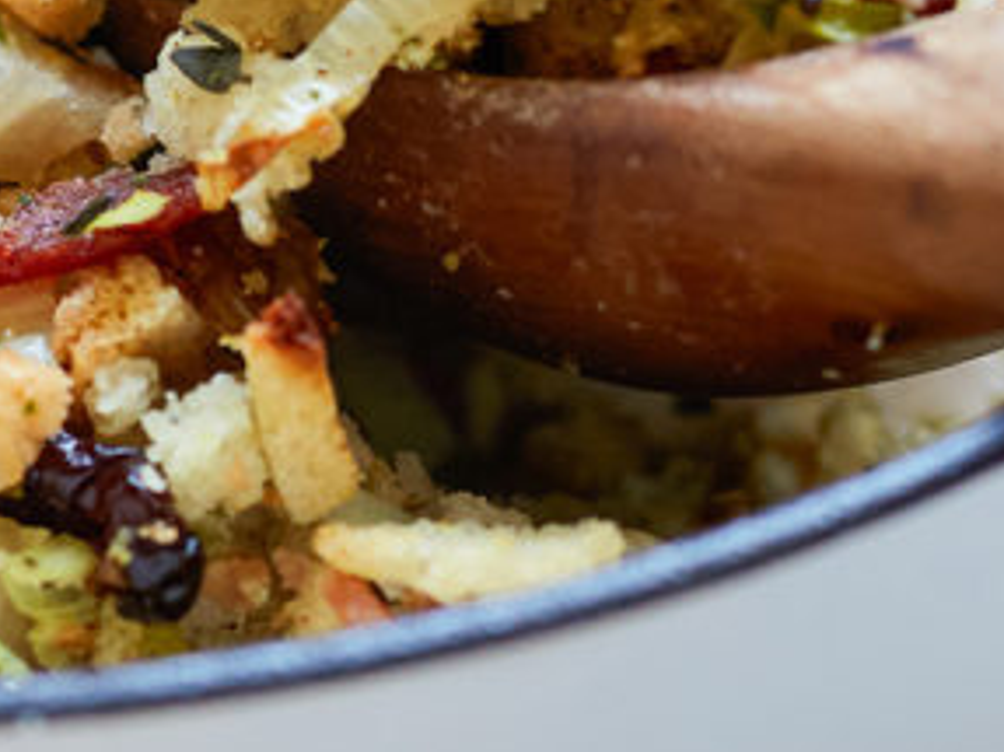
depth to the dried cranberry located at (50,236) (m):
0.428
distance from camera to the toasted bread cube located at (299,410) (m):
0.414
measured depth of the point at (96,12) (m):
0.445
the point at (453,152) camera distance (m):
0.423
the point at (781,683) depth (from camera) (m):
0.382
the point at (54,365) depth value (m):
0.421
